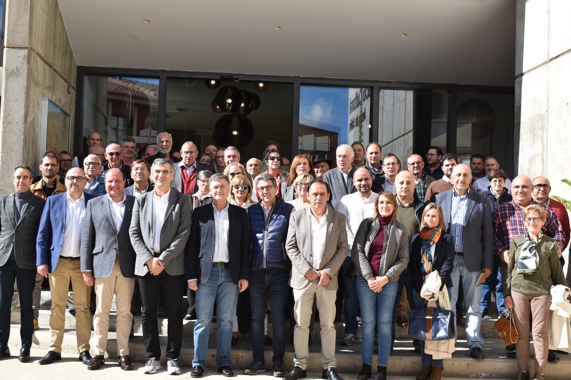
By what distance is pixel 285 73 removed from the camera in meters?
9.44

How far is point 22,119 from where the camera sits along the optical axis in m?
6.76

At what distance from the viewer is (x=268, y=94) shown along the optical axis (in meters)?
13.3

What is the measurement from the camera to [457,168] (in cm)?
550

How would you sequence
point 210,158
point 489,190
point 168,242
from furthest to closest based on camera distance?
point 210,158 > point 489,190 > point 168,242

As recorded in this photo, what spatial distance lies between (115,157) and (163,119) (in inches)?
118

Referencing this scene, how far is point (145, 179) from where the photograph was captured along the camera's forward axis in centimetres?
571

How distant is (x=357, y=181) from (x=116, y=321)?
2.75 m

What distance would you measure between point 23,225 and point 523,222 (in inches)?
193

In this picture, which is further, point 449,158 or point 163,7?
point 163,7

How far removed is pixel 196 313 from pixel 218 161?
3020mm

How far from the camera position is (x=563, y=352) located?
5404 millimetres

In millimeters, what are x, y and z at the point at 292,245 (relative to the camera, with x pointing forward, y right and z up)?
(4842, 62, -501)

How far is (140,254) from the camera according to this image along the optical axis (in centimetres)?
480

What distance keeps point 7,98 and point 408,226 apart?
204 inches

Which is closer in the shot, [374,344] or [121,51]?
[374,344]

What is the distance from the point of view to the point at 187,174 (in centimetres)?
676

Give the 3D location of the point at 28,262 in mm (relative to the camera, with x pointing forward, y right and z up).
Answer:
(5188, -2483, -700)

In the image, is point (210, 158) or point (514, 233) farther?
point (210, 158)

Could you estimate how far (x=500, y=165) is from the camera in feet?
30.9

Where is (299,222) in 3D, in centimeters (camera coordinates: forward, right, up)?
(489, 13, -29)

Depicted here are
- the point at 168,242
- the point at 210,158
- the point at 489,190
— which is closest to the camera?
the point at 168,242

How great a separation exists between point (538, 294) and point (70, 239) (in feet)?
14.5
